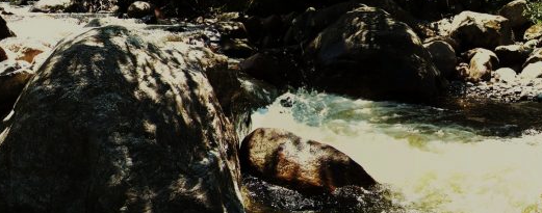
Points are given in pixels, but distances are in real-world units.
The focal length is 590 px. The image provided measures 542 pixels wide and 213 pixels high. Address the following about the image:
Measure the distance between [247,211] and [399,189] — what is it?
1.49 meters

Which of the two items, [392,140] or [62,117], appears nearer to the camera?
[62,117]

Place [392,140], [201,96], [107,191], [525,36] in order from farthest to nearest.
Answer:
[525,36] > [392,140] > [201,96] > [107,191]

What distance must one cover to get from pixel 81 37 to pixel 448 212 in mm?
3335

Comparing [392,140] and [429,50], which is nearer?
[392,140]

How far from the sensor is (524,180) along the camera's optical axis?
17.7 ft

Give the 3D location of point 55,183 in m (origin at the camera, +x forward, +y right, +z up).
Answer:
(3.92, -1.45, -0.52)

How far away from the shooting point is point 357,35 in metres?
9.01

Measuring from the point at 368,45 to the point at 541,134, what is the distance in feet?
9.07

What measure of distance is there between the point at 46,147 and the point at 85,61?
738 mm

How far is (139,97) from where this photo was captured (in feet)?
14.2

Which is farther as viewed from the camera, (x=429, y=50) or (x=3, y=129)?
(x=429, y=50)

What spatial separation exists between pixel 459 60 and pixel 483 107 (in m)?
2.36

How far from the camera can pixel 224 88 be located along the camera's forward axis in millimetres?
6244

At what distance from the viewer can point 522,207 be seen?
4.96 meters

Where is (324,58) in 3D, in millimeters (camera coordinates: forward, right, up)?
(9216, 825, 750)

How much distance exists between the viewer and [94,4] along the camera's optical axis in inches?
612

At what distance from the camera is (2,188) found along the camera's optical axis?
391 cm

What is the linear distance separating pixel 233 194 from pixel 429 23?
8800mm

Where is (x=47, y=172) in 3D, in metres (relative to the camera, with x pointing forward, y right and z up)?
(3.94, -1.51, -0.45)

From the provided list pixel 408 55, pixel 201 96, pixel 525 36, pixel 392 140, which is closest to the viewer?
pixel 201 96

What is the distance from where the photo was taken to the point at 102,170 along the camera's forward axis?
3923 millimetres

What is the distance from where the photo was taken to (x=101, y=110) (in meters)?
4.12
